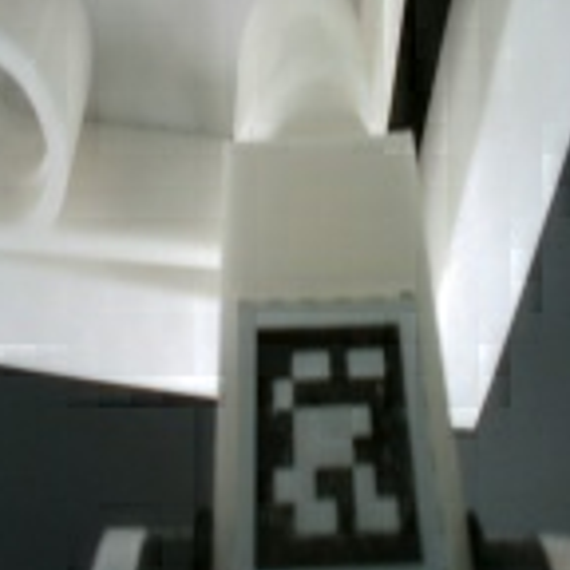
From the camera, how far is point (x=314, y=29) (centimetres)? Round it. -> approximately 11 cm
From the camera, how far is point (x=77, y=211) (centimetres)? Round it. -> approximately 15 cm
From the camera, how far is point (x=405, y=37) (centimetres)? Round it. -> approximately 16 cm
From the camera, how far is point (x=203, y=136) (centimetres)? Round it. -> approximately 16 cm
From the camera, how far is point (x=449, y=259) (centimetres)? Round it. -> approximately 15 cm
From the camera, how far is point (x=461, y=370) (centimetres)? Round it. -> approximately 16 cm
